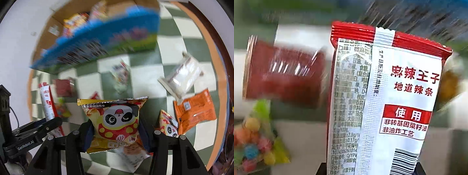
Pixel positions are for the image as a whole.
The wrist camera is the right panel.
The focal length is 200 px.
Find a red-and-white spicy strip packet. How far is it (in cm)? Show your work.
Location: (381, 128)
Edge pixels: (327, 131), (425, 136)
Apparent size = sqrt((425 - 327)**2 + (136 - 131)**2) = 98 px
Real size ~ 5.0 cm
Distance = focal length * real size / apparent size = 200 * 5.0 / 98 = 10.2 cm
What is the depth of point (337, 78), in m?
0.084
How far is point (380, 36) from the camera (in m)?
0.082
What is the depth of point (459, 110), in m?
0.287
